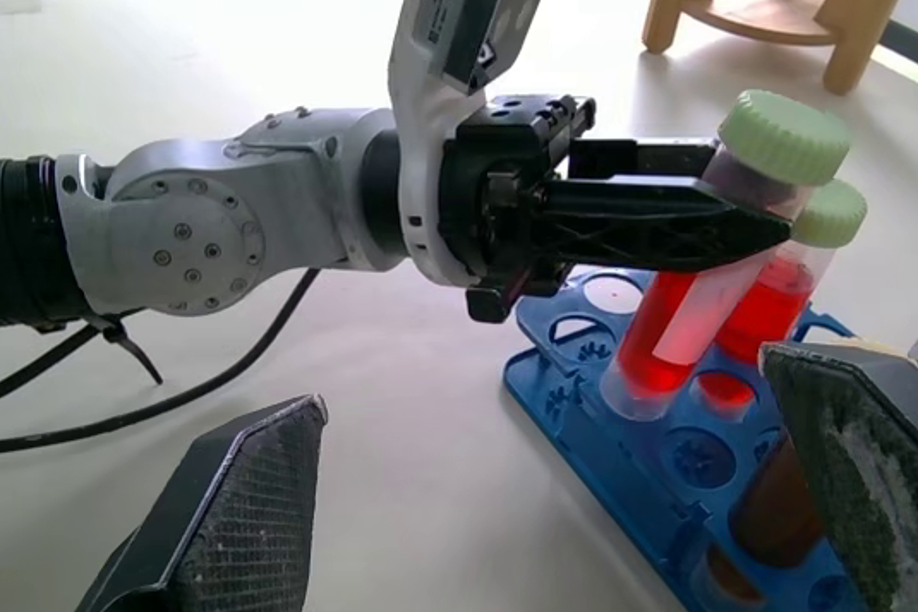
The true width of the green cap near (788, 139) is 3.2 centimetres.
The z-distance from the camera to the green cap near (788, 139) is 17.8 centimetres.
